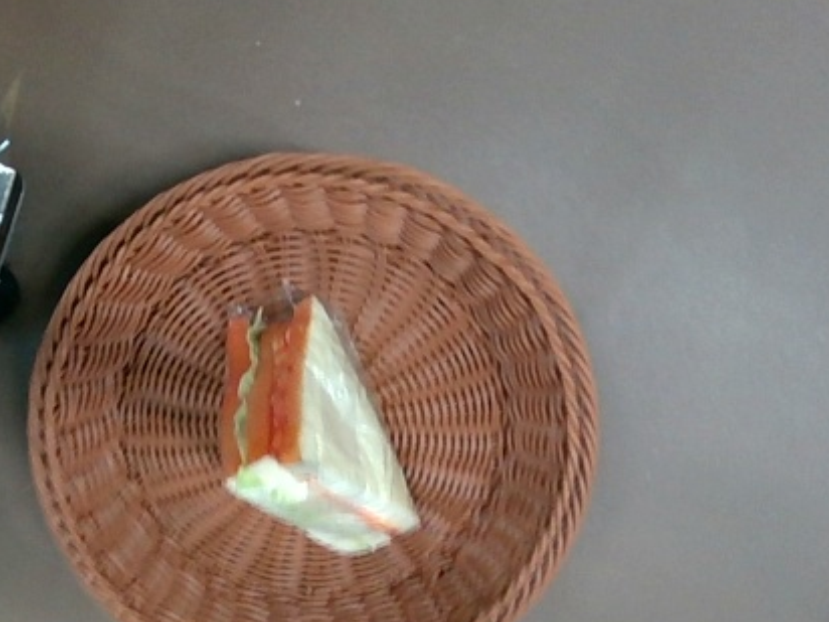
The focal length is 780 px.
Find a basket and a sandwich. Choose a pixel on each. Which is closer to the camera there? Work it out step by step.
Basket: pixel (159, 568), depth ~ 45.0 cm
Sandwich: pixel (314, 431), depth ~ 33.6 cm
Compare the depths: 33.6 < 45.0
Closer to the camera: sandwich
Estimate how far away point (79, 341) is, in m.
0.398
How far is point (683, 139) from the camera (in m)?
0.411
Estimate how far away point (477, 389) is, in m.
0.433
